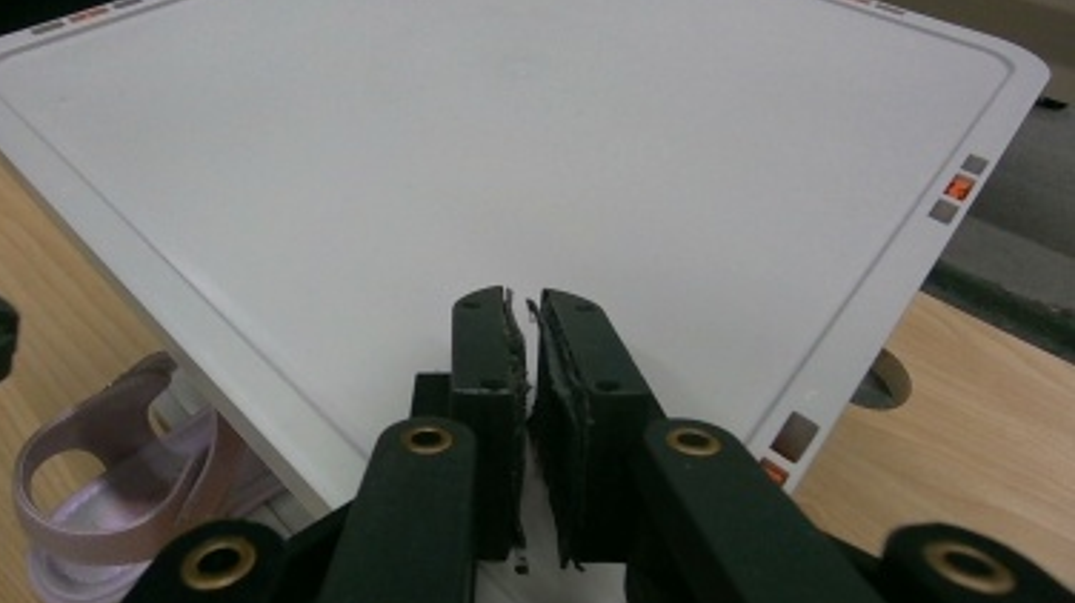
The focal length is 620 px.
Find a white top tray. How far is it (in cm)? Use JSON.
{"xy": [333, 141], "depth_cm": 16.1}
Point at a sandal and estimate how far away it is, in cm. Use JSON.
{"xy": [150, 481], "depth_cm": 23.9}
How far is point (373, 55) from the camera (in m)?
0.19
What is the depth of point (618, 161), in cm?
15.7
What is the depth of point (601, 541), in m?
0.07
